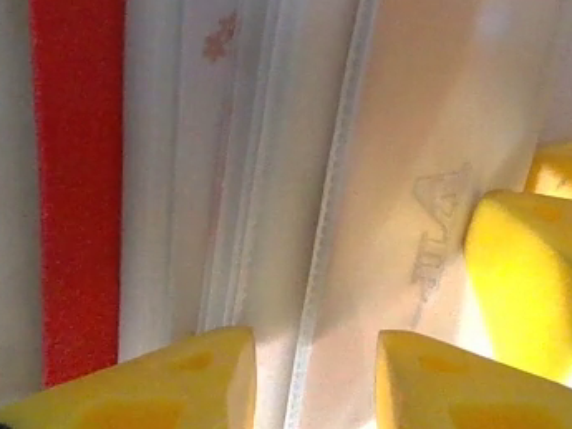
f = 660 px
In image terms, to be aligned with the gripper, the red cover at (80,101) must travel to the right.
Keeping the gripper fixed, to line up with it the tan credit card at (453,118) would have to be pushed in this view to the left.
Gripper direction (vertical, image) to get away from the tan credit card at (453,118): down.
